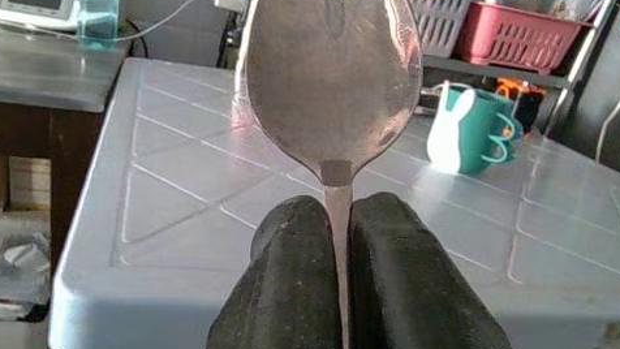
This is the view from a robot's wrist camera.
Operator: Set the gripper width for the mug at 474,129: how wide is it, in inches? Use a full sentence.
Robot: The true width of the mug at 474,129 is 3.5 in.
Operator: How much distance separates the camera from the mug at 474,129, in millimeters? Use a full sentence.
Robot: From where the picture was taken, the mug at 474,129 is about 585 mm away.
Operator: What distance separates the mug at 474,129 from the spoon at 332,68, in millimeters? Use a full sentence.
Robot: The 3D distance between the mug at 474,129 and the spoon at 332,68 comes to 509 mm.
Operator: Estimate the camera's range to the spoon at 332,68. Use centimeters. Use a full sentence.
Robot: From the lens, the spoon at 332,68 is about 11.9 cm away.
